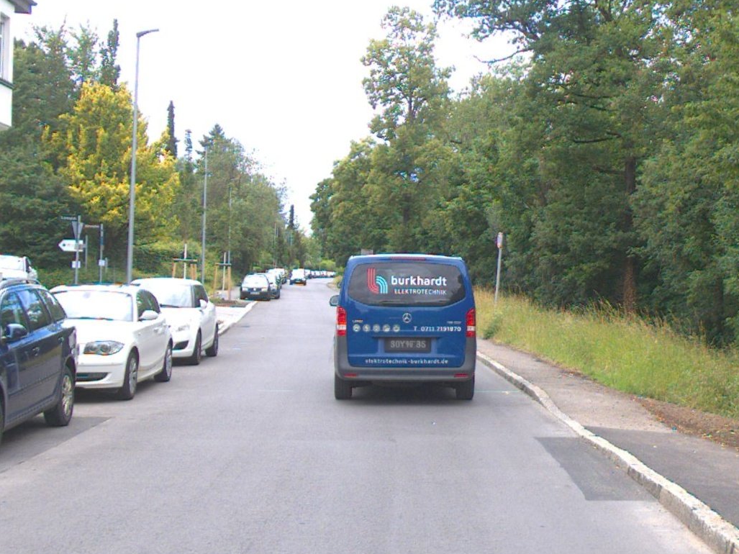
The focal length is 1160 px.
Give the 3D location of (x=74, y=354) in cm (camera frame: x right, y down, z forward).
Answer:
(-319, 81, 1301)

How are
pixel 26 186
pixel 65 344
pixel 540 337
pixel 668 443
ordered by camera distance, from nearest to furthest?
pixel 668 443 < pixel 65 344 < pixel 540 337 < pixel 26 186

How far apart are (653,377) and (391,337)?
18.8 feet

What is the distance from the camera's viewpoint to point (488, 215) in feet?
225

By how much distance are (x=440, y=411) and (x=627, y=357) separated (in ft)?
23.1

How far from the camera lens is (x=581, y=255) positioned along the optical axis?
4689 cm

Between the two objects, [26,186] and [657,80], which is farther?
[26,186]

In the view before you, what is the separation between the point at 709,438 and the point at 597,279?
120 feet

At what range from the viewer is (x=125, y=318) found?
625 inches

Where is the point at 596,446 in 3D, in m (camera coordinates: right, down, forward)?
(2.19, 1.55, 11.00)

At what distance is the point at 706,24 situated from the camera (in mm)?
19108

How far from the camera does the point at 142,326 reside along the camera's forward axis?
1589 cm

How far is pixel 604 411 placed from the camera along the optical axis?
14369mm

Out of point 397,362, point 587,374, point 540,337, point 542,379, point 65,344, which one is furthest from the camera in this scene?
point 540,337

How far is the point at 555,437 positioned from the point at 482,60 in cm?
3891

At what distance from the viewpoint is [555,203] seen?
163 feet

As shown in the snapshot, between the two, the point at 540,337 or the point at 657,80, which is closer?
the point at 540,337

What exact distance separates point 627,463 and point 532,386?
6.30 meters

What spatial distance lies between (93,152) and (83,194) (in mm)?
4610

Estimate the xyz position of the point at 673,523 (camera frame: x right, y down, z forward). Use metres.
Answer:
(1.99, 1.54, 7.45)

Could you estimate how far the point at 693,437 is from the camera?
12.2m

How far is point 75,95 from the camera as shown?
56389 millimetres
